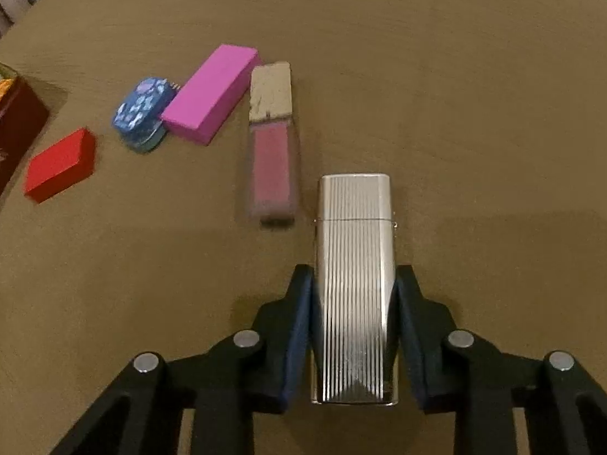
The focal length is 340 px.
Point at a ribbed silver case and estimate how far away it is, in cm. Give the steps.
Position in the image: (355, 277)
Opposite edges: (314, 289), (394, 289)
Size in pixels = 394 - 314 = 80 px
Real size: about 2.6 cm
Depth = focal length * real size / size in pixels = 340 * 2.6 / 80 = 11.1 cm
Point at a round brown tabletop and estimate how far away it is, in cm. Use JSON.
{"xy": [469, 79], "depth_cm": 17.8}
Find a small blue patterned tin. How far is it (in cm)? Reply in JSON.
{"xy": [140, 112], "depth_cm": 15.8}
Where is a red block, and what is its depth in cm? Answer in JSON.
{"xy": [61, 164], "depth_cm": 15.5}
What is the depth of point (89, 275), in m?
0.134
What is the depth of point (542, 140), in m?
0.158
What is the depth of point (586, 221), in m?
0.135
